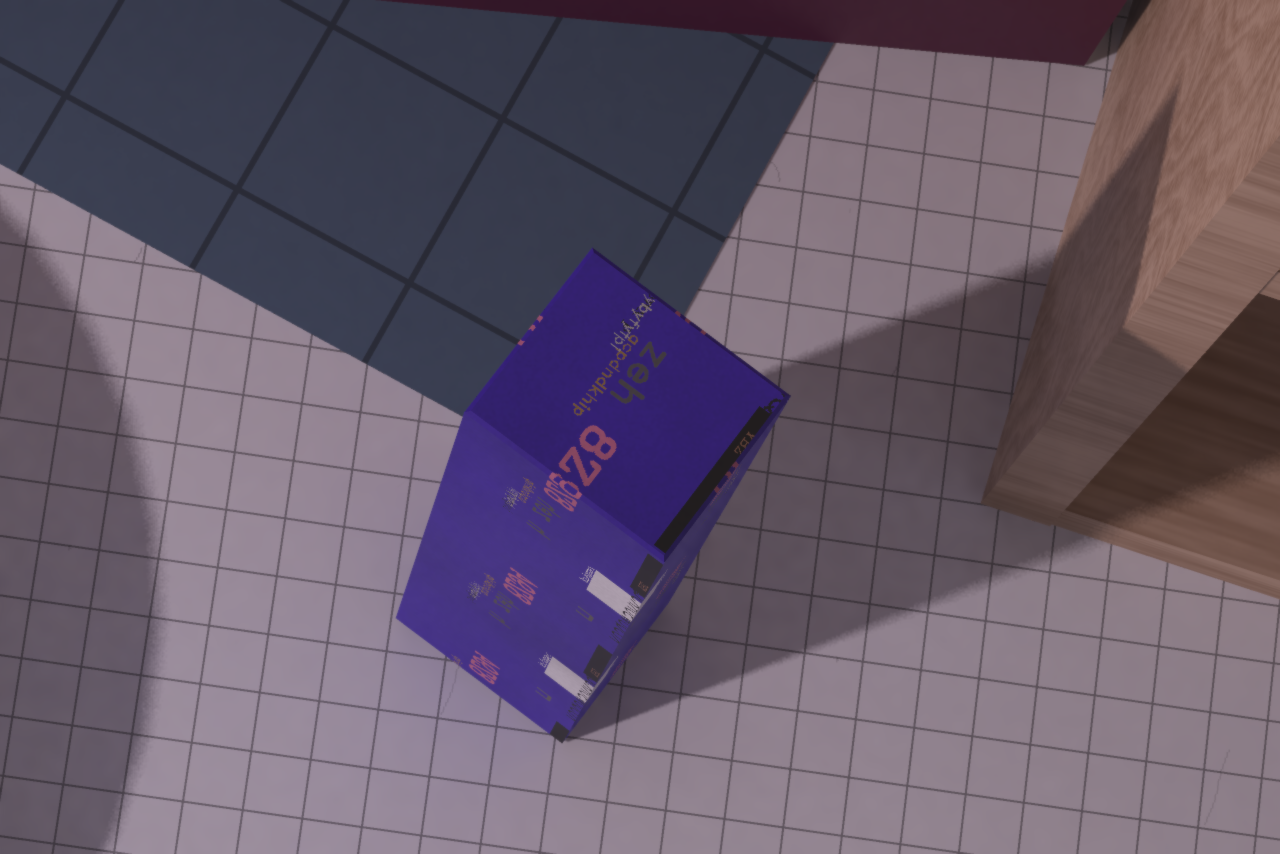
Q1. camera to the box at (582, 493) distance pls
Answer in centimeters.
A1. 94.2 centimetres

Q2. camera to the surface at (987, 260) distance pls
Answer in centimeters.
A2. 116.3 centimetres

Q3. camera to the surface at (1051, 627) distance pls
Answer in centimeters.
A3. 114.8 centimetres

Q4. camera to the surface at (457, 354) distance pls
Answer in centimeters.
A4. 114.6 centimetres

